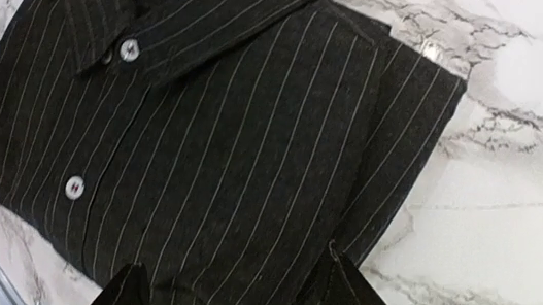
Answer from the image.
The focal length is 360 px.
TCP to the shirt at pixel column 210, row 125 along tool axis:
8.3 centimetres
